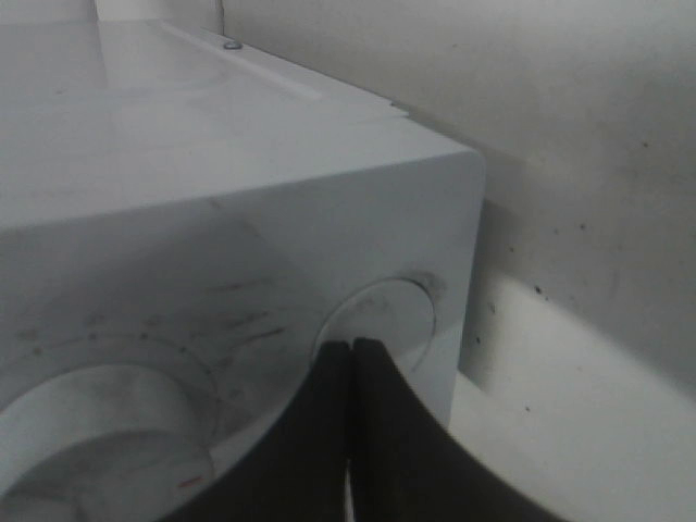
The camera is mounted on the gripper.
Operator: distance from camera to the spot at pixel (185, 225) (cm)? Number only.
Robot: 9.5
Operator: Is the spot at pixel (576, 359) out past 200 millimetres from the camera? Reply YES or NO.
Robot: NO
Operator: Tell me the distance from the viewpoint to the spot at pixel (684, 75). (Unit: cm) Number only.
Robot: 10.1
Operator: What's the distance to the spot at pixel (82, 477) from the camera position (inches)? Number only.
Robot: 3.4
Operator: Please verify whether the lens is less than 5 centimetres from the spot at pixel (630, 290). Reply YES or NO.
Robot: NO
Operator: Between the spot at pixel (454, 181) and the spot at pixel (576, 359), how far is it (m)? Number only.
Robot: 0.057
